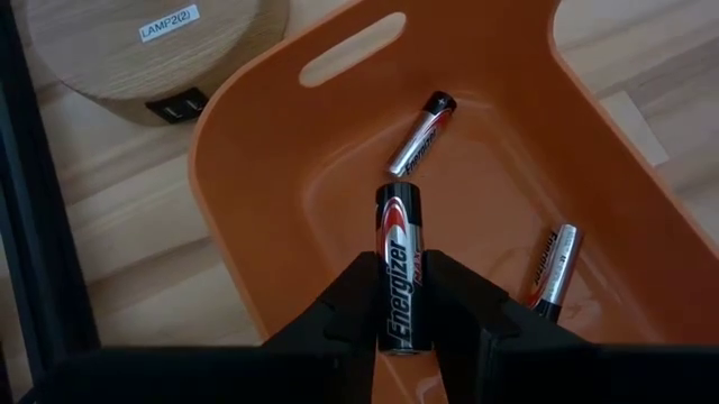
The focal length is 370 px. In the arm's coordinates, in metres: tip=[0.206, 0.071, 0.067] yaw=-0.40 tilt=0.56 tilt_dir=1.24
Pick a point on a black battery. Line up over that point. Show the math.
Black battery: pixel (402, 334)
Going straight down, the gripper lands at: (395, 268)
Gap right in the image ≈ 0.002 m
Gap up in the image ≈ -0.017 m
Image right, in the arm's axes = (cos(yaw), sin(yaw)) = (cos(-0.40), sin(-0.40)) = (0.921, -0.389)
Image up, in the arm's axes = (-sin(yaw), cos(yaw)) = (0.389, 0.921)
Move = gap right · image right + gap up · image up = 0.002 · (0.921, -0.389) + (-0.017) · (0.389, 0.921) = (-0.005, -0.016) m
New position = tip + move = (0.206, 0.071) + (-0.005, -0.016) = (0.201, 0.055) m
Distance to move = √((-0.005)² + (-0.016)²) = 0.017 m
Lined up before the move (within 0.02 m)? 0.017 < 0.02, so yes
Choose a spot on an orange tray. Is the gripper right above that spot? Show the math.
Orange tray: pixel (533, 166)
Going straight down, the gripper lands at: (395, 268)
Gap right in the image ≈ 0.072 m
Gap up in the image ≈ 0.052 m
Image right, in the arm's axes = (cos(yaw), sin(yaw)) = (cos(-0.40), sin(-0.40)) = (0.921, -0.389)
Image up, in the arm's axes = (-sin(yaw), cos(yaw)) = (0.389, 0.921)
Move = gap right · image right + gap up · image up = 0.072 · (0.921, -0.389) + 0.052 · (0.389, 0.921) = (0.087, 0.020) m
New position = tip + move = (0.206, 0.071) + (0.087, 0.020) = (0.293, 0.091) m
Distance to move = √(0.087² + 0.020²) = 0.089 m
Lined up (within 0.02 m)? 0.089 ≥ 0.02, so no
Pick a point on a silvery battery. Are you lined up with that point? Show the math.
Silvery battery: pixel (440, 107)
Going straight down, the gripper lands at: (395, 268)
Gap right in the image ≈ 0.027 m
Gap up in the image ≈ 0.081 m
Image right, in the arm's axes = (cos(yaw), sin(yaw)) = (cos(-0.40), sin(-0.40)) = (0.921, -0.389)
Image up, in the arm's axes = (-sin(yaw), cos(yaw)) = (0.389, 0.921)
Move = gap right · image right + gap up · image up = 0.027 · (0.921, -0.389) + 0.081 · (0.389, 0.921) = (0.056, 0.064) m
New position = tip + move = (0.206, 0.071) + (0.056, 0.064) = (0.262, 0.135) m
Distance to move = √(0.056² + 0.064²) = 0.085 m
Lined up (within 0.02 m)? 0.085 ≥ 0.02, so no
